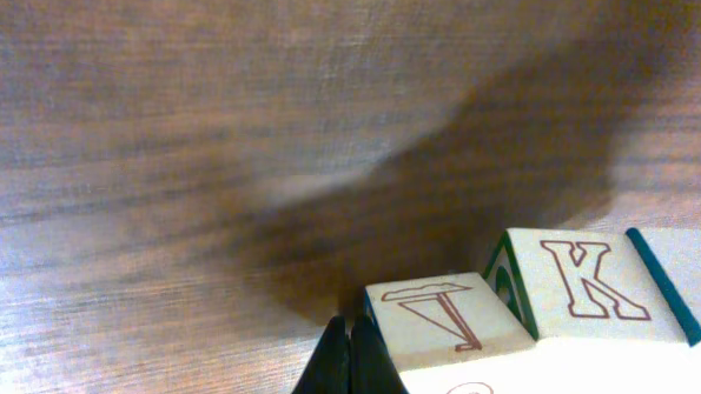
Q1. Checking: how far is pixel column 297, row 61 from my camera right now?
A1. 7.8 cm

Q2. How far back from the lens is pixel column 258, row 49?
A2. 7.5 cm

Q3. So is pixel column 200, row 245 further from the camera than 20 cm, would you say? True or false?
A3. false

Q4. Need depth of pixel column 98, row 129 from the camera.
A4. 6.9 cm

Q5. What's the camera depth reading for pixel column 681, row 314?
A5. 8.1 cm

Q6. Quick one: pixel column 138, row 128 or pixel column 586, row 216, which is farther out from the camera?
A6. pixel column 586, row 216

